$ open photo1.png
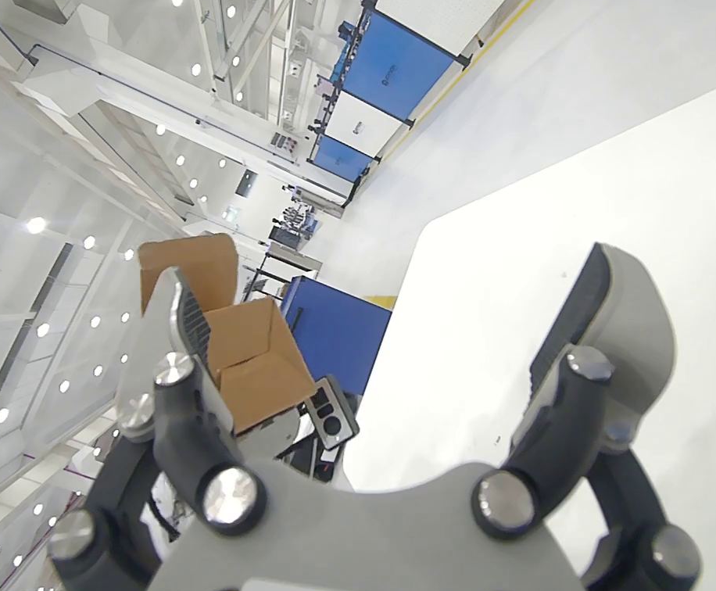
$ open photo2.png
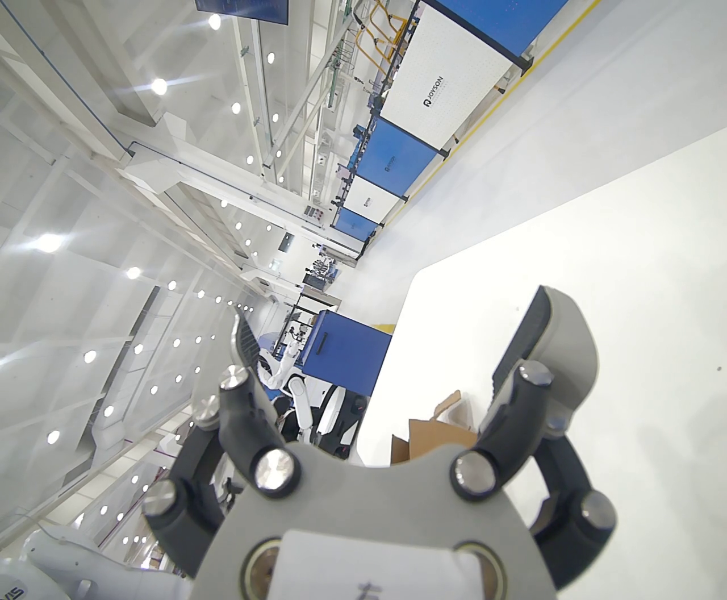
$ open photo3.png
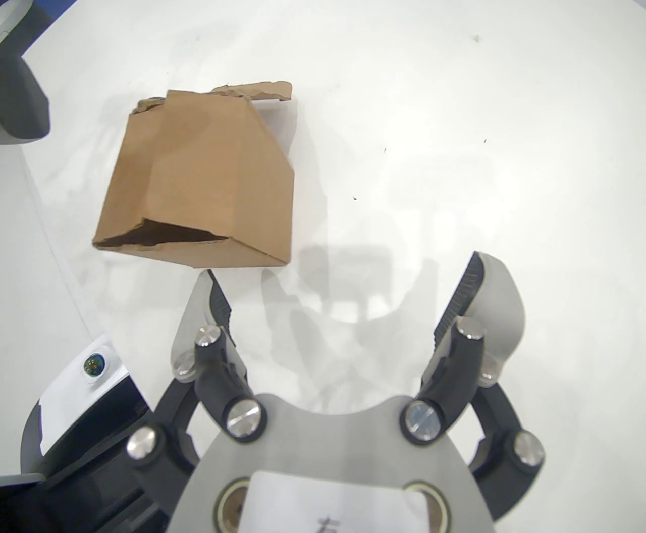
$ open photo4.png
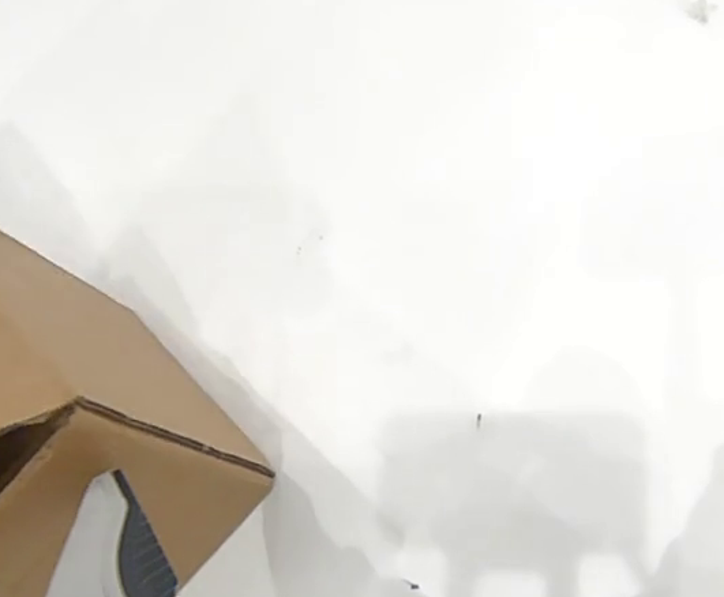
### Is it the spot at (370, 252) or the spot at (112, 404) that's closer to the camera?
the spot at (112, 404)

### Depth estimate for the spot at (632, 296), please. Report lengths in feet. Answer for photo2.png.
1 foot from the camera.

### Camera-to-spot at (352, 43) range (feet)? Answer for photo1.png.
Somewhere near 13 feet.

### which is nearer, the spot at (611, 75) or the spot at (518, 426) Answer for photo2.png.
The spot at (518, 426), I think.

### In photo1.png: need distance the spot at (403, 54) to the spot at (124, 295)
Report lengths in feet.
I'd say 20 feet.

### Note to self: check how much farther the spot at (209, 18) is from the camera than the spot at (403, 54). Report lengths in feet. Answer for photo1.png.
3 feet, approximately.

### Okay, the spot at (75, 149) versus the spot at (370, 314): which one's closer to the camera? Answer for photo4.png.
The nearer one is the spot at (370, 314).

